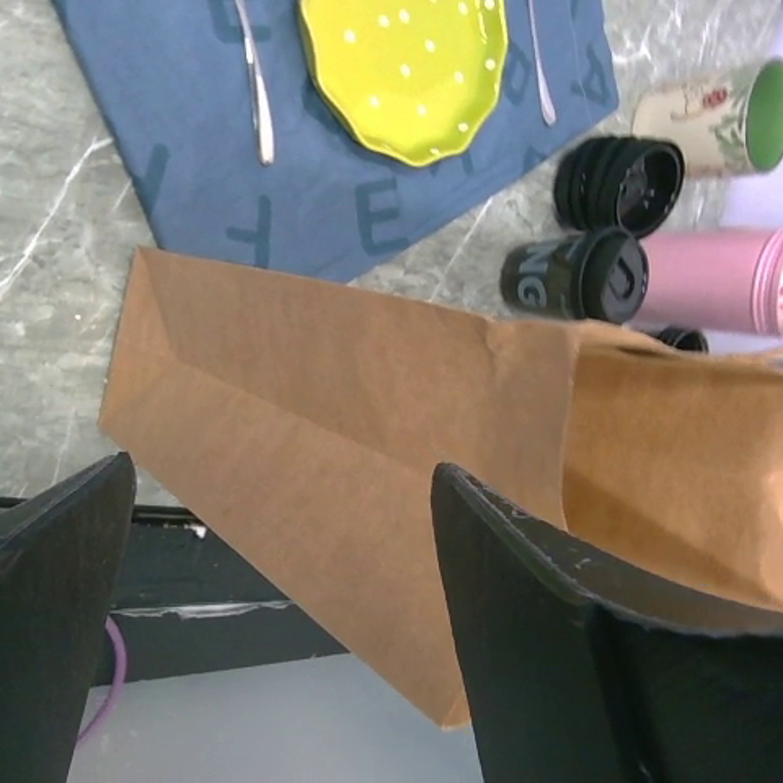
Seen from the camera, does the yellow plate located at (408, 72) appear farther or closer than the brown paper bag located at (292, 403)?
a) closer
b) farther
-> b) farther
which direction in depth does the brown paper bag located at (292, 403) travel to get to the blue lettered cloth located at (335, 207): farther from the camera or closer to it?
a) closer
b) farther
-> b) farther
With the yellow plate located at (408, 72) held still, would the gripper need to move right to line up with it?
a) Yes
b) No
-> a) Yes
Is the gripper to the right of the blue lettered cloth located at (335, 207)?
a) No
b) Yes
-> a) No
For reaching the yellow plate located at (408, 72), does the brown paper bag located at (292, 403) go up or down in the picture?
a) down
b) up
-> b) up
Up or down in the image: which way must the yellow plate located at (408, 72) move to reach the blue lettered cloth located at (335, 207)?
a) up
b) down
-> b) down
